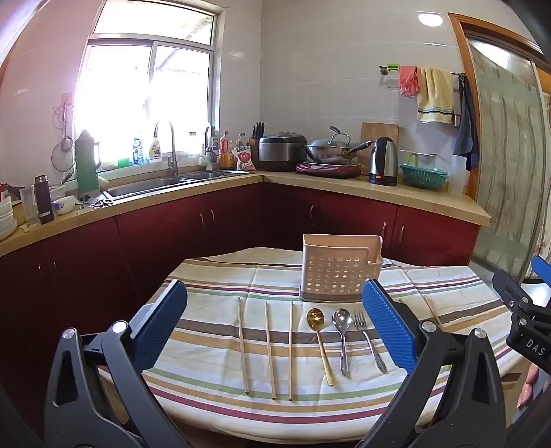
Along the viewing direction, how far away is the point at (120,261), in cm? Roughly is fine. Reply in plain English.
Seen from the camera, the point at (120,261) lies at a depth of 64 centimetres.

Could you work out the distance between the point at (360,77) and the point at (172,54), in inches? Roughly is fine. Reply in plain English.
Taking depth into account, the point at (360,77) and the point at (172,54) are 56 inches apart.

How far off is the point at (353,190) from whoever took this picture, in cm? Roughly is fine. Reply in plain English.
The z-distance from the camera to the point at (353,190) is 85 centimetres.

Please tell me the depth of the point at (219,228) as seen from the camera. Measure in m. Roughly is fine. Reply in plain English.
From the viewpoint of this photo, the point at (219,228) is 1.01 metres away.

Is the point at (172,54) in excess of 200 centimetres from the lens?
No.

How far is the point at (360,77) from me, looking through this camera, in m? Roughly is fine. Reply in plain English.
The point at (360,77) appears at a camera distance of 1.13 metres.

